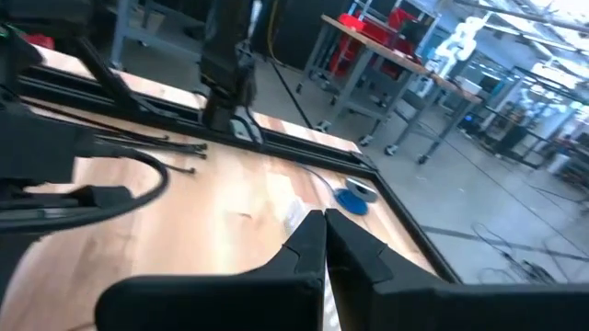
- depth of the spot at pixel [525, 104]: 472.5 cm
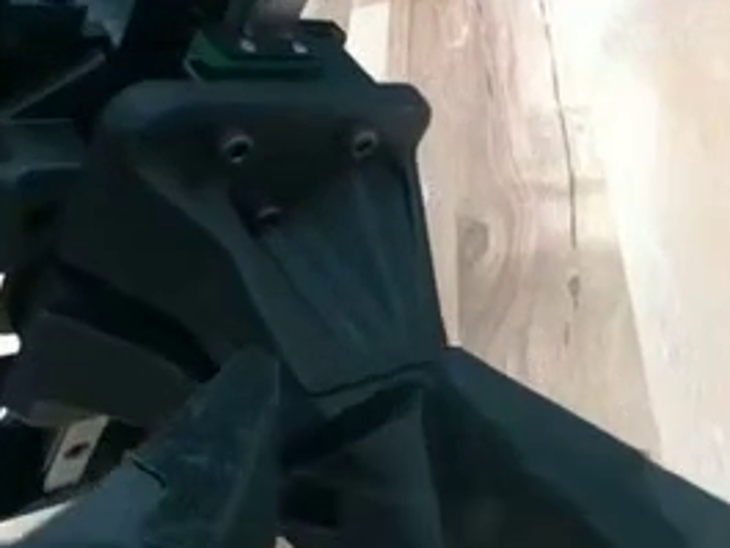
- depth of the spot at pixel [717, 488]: 19.5 cm
